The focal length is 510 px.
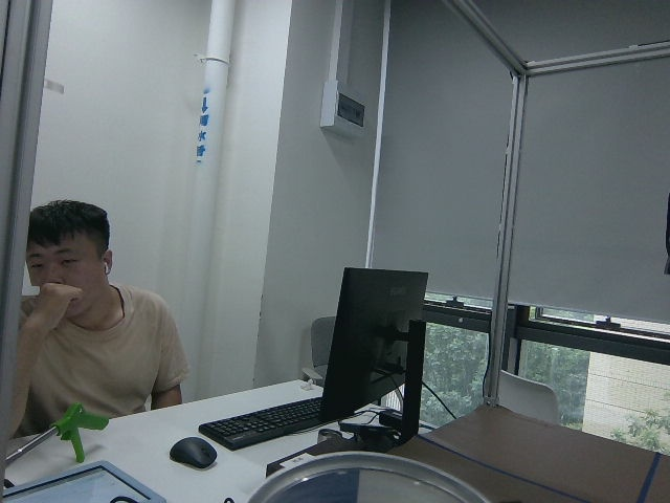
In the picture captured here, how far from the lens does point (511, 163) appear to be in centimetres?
132.9

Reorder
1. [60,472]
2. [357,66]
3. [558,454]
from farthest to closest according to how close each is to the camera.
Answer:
[357,66]
[558,454]
[60,472]

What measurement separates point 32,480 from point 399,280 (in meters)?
0.778

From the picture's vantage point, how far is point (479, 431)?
3.773 ft

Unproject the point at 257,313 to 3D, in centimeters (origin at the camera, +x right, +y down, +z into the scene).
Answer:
(-46.7, 24.0, 204.0)

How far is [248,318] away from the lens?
6.777 feet

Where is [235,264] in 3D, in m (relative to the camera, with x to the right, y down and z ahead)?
(-0.576, 0.044, 2.118)

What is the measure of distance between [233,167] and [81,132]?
568 millimetres

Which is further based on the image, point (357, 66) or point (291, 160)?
point (357, 66)

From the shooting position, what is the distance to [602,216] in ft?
6.564

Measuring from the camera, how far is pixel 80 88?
5.914ft

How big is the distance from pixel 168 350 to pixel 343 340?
0.601m

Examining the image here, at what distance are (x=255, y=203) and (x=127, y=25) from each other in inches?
31.73

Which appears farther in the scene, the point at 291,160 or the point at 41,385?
the point at 291,160

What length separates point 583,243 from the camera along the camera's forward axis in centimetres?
203.3

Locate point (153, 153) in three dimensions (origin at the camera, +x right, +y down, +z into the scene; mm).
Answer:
(-884, -403, 2039)

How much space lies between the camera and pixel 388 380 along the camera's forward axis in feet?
3.847

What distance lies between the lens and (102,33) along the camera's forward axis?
72.04 inches

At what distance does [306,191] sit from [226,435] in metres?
1.335

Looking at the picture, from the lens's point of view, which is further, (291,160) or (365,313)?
(291,160)

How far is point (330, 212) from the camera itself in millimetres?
2362

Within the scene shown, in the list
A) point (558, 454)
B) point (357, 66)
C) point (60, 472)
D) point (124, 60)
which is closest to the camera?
point (60, 472)

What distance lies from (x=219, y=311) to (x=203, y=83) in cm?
98.4
